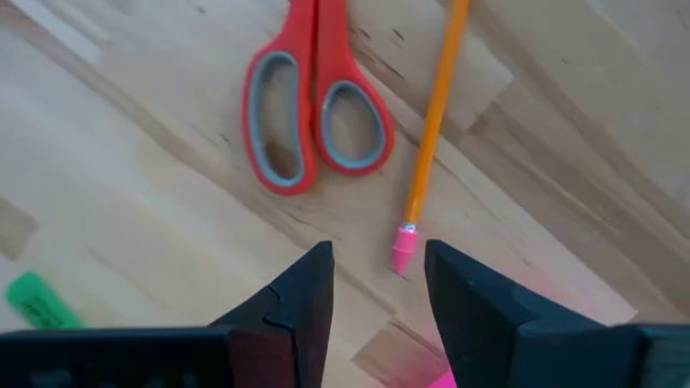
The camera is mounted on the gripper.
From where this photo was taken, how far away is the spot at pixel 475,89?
17 cm
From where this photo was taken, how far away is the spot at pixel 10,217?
19 cm
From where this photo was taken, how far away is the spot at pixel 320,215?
19 cm
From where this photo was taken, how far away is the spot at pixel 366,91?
17 cm
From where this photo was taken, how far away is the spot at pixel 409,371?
20 cm
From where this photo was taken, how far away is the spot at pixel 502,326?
6 cm
